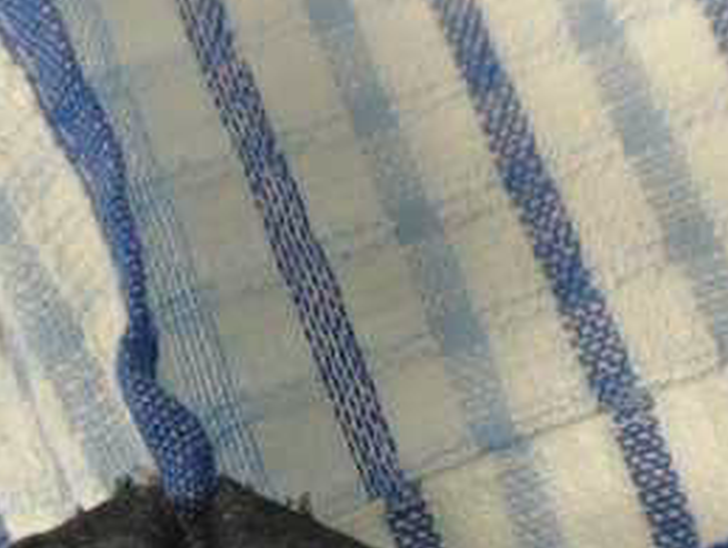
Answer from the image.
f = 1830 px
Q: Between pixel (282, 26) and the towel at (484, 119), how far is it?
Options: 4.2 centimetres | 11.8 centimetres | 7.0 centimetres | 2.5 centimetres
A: 2.5 centimetres
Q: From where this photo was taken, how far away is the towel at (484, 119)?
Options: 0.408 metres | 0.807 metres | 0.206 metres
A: 0.206 metres
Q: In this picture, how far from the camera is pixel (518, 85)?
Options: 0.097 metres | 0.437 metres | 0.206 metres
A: 0.206 metres
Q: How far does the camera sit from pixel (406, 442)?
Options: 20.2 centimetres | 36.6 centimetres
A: 20.2 centimetres
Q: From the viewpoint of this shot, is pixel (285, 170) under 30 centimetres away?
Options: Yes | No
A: Yes
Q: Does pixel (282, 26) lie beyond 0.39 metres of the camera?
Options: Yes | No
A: No
